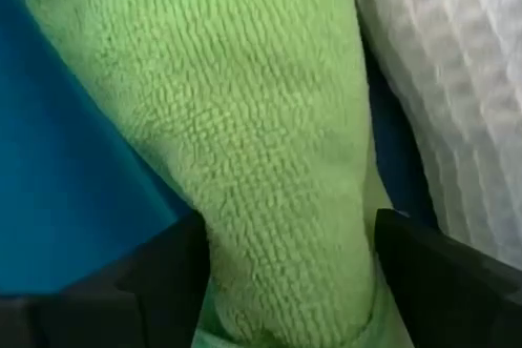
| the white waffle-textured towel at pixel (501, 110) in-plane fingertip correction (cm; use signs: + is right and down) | +5.0, -3.7 |
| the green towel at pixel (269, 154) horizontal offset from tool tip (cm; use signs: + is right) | -1.0 |
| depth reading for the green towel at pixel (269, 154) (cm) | 8.4 |
